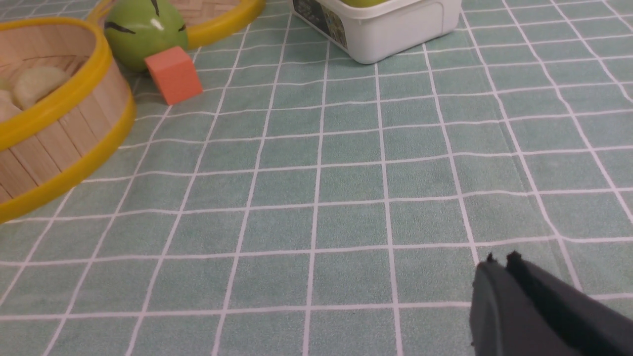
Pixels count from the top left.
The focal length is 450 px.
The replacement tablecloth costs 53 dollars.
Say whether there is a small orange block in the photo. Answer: Yes, there is a small orange block near the round green object.
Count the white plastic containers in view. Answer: One.
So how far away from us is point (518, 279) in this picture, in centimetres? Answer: In this image, the depth of point (518, 279) is roughly 9.8 cm.
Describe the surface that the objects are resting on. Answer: They are resting on a grey-green cloth with a grid of pale lines.
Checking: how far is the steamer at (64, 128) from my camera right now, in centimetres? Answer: From the viewpoint of this photo, the steamer at (64, 128) is 34.0 cm away.
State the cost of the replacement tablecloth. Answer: The replacement tablecloth costs 53 dollars.
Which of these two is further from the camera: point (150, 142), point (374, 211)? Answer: In terms of distance to the camera, between point (150, 142) and point (374, 211) the larger belongs to point (150, 142).
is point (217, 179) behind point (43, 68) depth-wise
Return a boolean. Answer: False
